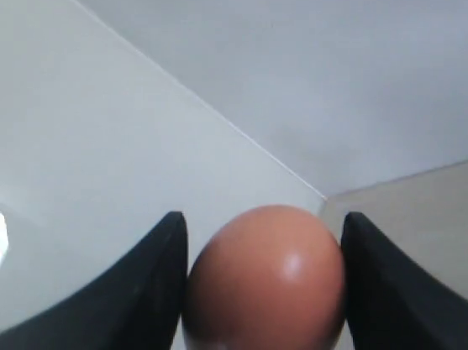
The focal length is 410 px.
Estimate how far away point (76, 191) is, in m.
0.546
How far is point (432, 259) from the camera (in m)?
0.533
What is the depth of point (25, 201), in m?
0.512
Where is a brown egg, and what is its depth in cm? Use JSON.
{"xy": [265, 284], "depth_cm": 9.4}
